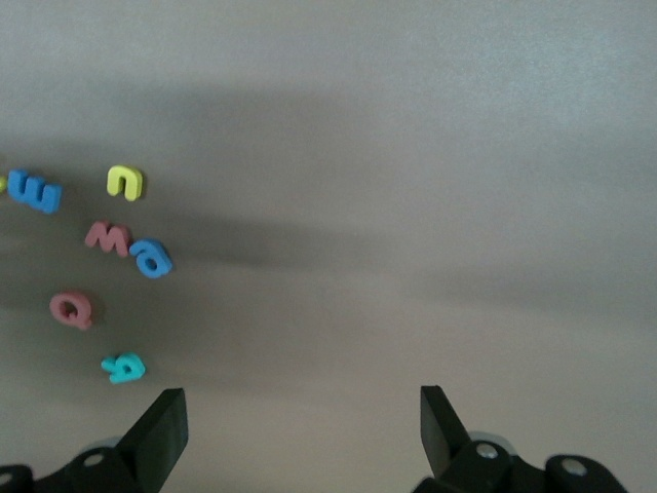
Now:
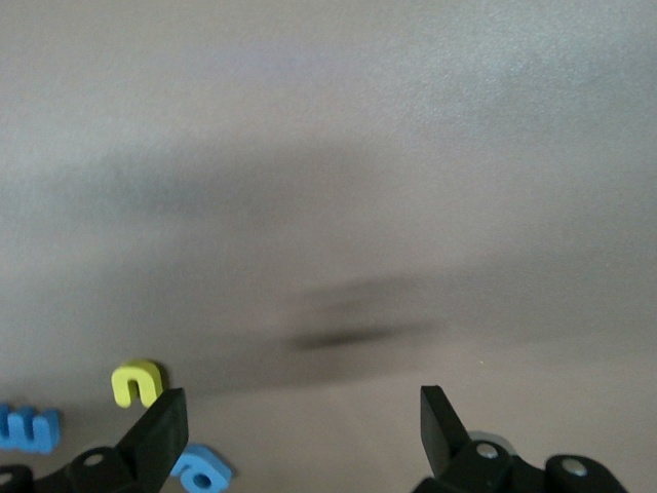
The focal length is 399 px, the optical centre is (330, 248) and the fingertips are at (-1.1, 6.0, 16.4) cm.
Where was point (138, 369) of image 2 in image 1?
[128, 170]
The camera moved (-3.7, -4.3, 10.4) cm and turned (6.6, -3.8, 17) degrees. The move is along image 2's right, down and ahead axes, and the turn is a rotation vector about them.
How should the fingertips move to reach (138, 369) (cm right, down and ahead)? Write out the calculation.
Same point in image 1: (128, 170)
Lens distortion: small
With the camera's turn undone = (128, 170) rotated by (-6.6, 3.8, -17) degrees = (155, 274)
Parallax in y = 274 - 369 = -95 px
Pixels from centre = 274 - 248 = 26 px
Depth = (focal length · move down - pixels from centre · move ahead) / parallax = (399 · (-4.3) - 26 · 10.4) / (-95) = (-1715.7 - 270.4) / (-95) = -1986.1 / (-95) = 20.9 cm
Right of the camera ≈ -10.2 cm
Down from the camera ≈ 6.4 cm
Offset = (right, down, depth) - fingertips = (-10.2, 6.4, 20.9) - (-1.1, 6.0, 16.4) = (-9.1, 0.4, 4.5) cm
Between the fingers? no
